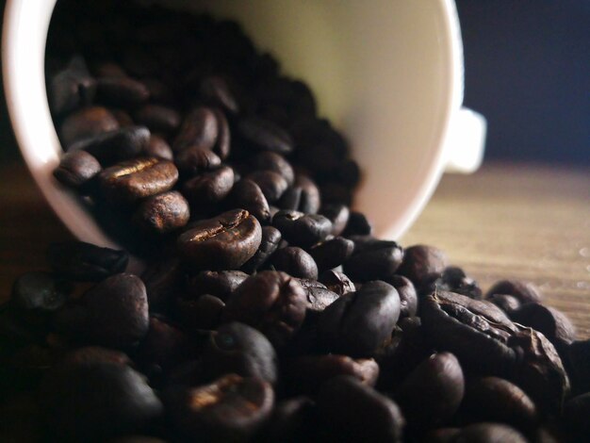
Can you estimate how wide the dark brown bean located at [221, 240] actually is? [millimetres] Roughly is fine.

7 millimetres.

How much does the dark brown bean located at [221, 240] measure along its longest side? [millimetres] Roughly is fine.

11 millimetres.

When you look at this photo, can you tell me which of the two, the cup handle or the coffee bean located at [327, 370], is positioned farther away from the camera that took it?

The cup handle.

